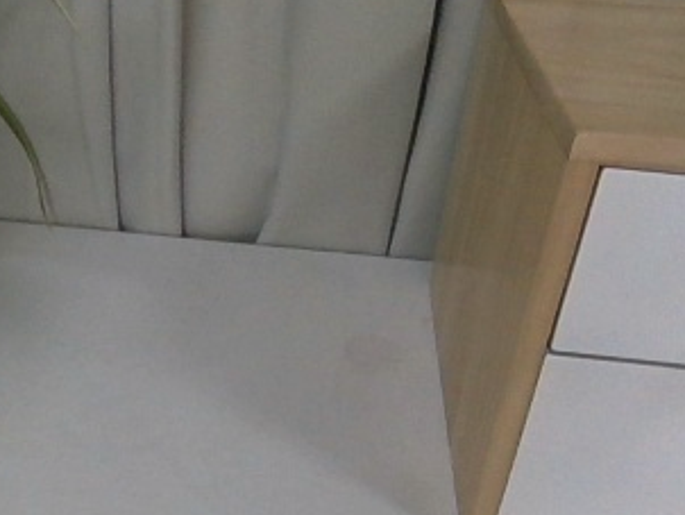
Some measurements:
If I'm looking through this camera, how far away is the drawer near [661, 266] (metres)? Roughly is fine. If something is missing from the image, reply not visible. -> 0.36
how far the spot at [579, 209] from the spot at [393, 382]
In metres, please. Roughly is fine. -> 0.23
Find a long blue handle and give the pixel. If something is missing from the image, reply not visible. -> not visible
